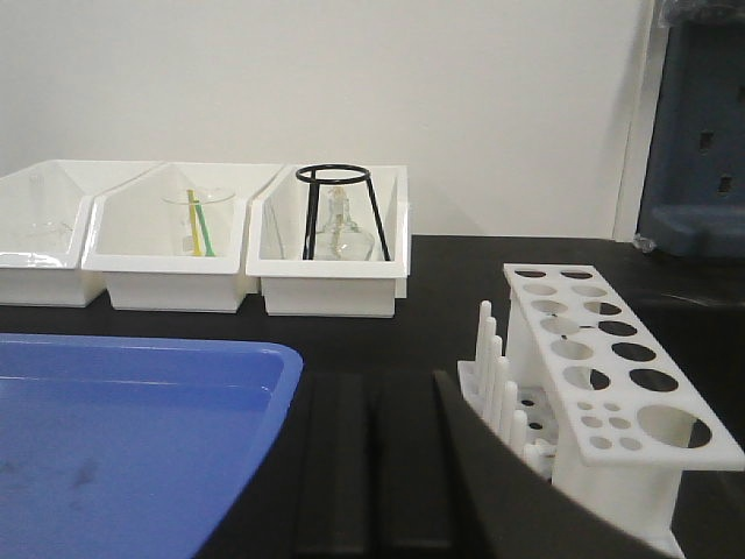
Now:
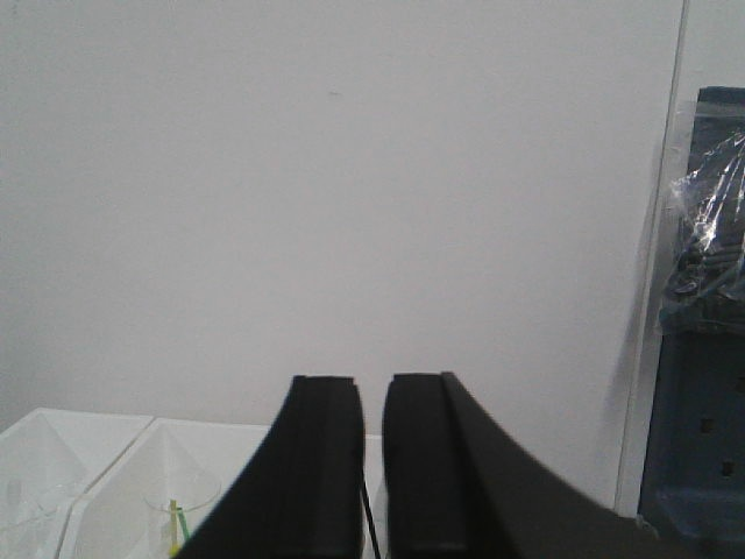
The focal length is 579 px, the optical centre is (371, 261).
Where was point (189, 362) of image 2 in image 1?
[192, 113]
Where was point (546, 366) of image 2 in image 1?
[549, 94]
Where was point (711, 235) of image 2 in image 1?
out of view
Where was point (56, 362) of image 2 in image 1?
[62, 121]
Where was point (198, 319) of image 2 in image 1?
[197, 66]
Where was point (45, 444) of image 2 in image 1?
[61, 188]
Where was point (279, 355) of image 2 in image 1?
[282, 101]
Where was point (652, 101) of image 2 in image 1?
out of view
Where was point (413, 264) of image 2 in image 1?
out of view
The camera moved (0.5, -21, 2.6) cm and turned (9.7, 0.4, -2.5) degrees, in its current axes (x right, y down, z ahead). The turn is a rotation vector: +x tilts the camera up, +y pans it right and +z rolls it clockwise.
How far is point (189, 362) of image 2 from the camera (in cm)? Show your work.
Match in image 1: (192, 113)
Lens distortion: small
Corrected for the turn = (192, 113) rotated by (-9.7, -0.4, 2.5) degrees = (197, 206)
Disparity in y = 206 − 362 = -156 px
Pixels from centre = 206 − 261 = -55 px
Depth = (focal length × move down − pixels from centre × move ahead) ÷ disparity = (579 × (-21) − (-55) × 2.6) ÷ (-156) = (-12159 − (-143)) ÷ (-156) = -12016 ÷ (-156) = 77.0 cm
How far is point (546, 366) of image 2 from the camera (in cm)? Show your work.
Match in image 1: (549, 94)
Lens distortion: small
Corrected for the turn = (549, 94) rotated by (-9.7, -0.4, 2.5) degrees = (544, 204)
Disparity in y = 204 − 366 = -162 px
Pixels from centre = 204 − 261 = -57 px
Depth = (focal length × move down − pixels from centre × move ahead) ÷ disparity = (579 × (-21) − (-57) × 2.6) ÷ (-162) = (-12159 − (-148.2)) ÷ (-162) = -12010.8 ÷ (-162) = 74.1 cm
